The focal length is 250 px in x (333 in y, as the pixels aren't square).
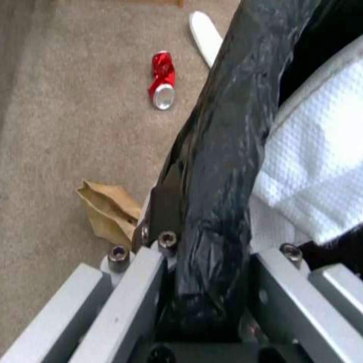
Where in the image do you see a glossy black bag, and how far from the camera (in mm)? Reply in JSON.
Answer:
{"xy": [219, 151], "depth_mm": 79}

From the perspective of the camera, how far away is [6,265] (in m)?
0.42

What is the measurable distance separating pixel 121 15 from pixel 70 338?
77.3 cm

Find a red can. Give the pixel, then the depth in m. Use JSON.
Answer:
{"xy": [162, 81], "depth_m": 0.600}

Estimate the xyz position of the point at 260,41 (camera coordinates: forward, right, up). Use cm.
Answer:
(8.6, 2.7, 3.6)

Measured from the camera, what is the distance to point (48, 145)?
0.52m

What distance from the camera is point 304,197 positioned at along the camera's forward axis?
0.17 meters

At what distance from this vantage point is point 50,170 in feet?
1.64

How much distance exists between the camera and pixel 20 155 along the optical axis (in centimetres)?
50.0

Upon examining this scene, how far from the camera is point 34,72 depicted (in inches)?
23.04

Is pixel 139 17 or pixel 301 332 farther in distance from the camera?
pixel 139 17

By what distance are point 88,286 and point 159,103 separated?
0.54 metres

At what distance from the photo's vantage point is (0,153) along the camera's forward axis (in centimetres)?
49.4

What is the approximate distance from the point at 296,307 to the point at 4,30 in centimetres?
81.1

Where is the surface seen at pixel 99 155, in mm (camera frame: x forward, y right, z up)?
(533, -181, 43)

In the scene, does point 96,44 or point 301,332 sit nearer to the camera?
point 301,332

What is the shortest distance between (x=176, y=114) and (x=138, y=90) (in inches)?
4.20

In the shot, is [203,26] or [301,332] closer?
[301,332]

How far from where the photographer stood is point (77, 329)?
69mm
